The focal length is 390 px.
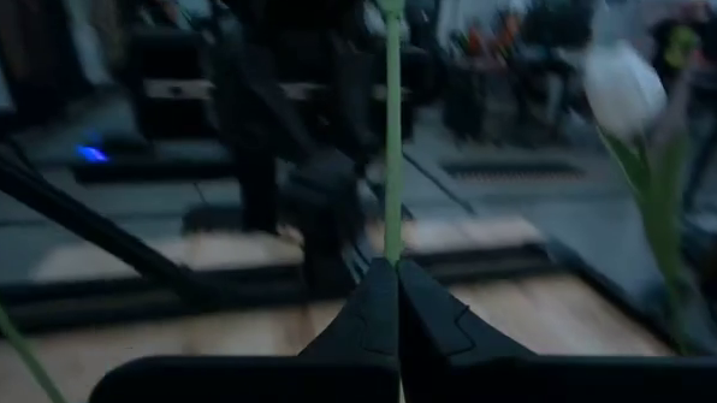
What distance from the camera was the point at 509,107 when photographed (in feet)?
14.97

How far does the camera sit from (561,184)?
335.4cm

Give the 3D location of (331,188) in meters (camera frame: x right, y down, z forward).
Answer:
(-0.029, -0.014, 0.426)

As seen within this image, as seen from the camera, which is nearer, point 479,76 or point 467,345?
point 467,345

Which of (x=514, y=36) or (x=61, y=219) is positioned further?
(x=514, y=36)

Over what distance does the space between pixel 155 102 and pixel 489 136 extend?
469.7 centimetres

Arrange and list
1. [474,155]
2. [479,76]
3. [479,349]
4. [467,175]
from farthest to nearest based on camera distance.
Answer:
[479,76], [474,155], [467,175], [479,349]

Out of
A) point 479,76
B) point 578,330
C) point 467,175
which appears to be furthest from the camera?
point 479,76

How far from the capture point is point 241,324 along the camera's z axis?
0.43m

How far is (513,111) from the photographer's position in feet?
14.92

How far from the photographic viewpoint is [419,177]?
131.67 inches

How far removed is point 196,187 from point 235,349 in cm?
46.2

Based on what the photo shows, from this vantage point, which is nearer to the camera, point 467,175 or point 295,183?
point 295,183

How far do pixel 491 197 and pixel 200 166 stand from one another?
2620mm

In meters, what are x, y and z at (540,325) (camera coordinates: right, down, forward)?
(0.214, 0.145, 0.454)

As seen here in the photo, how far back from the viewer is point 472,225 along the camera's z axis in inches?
26.47

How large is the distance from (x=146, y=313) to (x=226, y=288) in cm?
8.7

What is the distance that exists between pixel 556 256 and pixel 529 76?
4.30 m

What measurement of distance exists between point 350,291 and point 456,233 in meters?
0.24

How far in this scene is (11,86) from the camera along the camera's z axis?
9.467 ft

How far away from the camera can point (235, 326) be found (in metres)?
0.42

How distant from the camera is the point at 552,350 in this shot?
418mm

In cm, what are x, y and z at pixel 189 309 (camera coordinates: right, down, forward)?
(-18.8, 12.0, 43.0)
